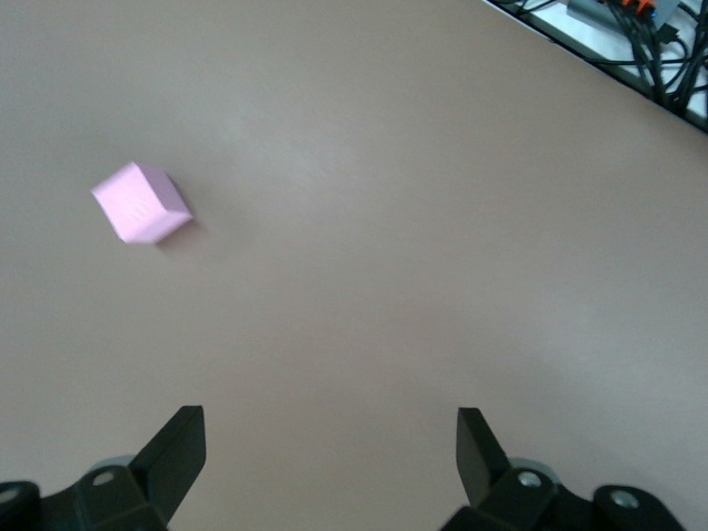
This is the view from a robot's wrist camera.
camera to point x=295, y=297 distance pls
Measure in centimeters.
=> From the lens, point x=295, y=297 is about 50.8 cm away.
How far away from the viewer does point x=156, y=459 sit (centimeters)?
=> The scene depth at point x=156, y=459 is 11.6 cm.
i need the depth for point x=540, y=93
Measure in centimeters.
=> Point x=540, y=93 appears at a camera distance of 47.2 cm.
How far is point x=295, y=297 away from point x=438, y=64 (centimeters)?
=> The 3D distance between point x=295, y=297 and point x=438, y=64 comes to 31.2 cm.
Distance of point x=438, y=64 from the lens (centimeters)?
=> Seen from the camera, point x=438, y=64 lies at a depth of 48.1 cm.
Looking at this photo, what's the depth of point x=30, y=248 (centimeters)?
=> The depth of point x=30, y=248 is 53.9 cm.
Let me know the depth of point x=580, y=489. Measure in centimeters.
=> The z-distance from the camera to point x=580, y=489 is 48.8 cm.
